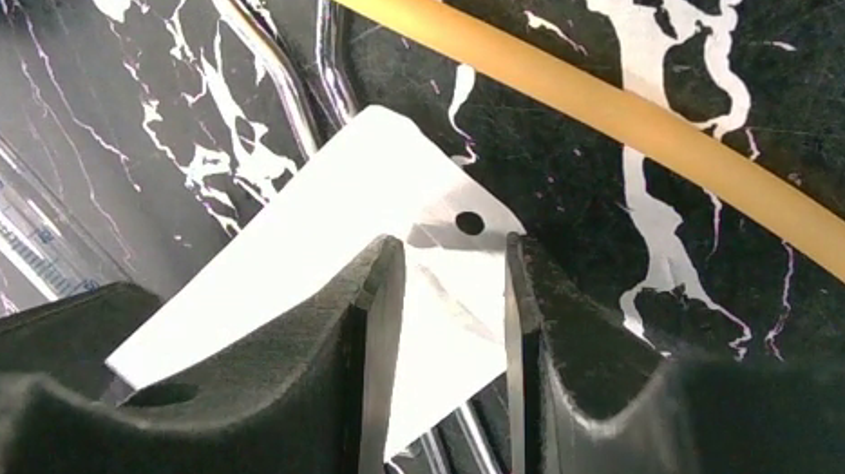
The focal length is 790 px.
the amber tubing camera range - 12.3 cm
